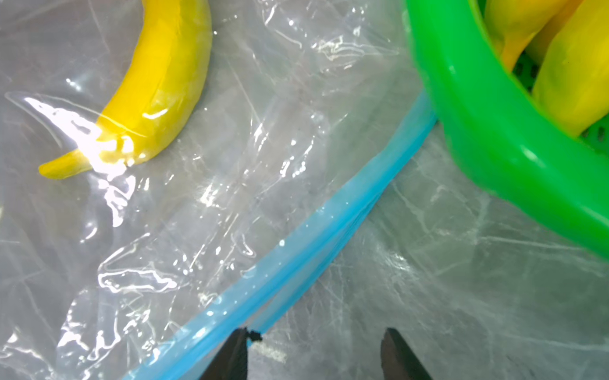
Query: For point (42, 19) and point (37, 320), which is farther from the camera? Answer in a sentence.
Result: That would be point (42, 19).
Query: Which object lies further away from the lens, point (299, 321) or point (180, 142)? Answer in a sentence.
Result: Point (180, 142) sits farther back.
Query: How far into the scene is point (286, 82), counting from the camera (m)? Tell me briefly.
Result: About 0.171 m from the camera.
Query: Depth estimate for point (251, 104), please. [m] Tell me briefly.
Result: 0.171 m or so.
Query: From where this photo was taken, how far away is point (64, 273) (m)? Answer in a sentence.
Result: Its depth is about 0.166 m.
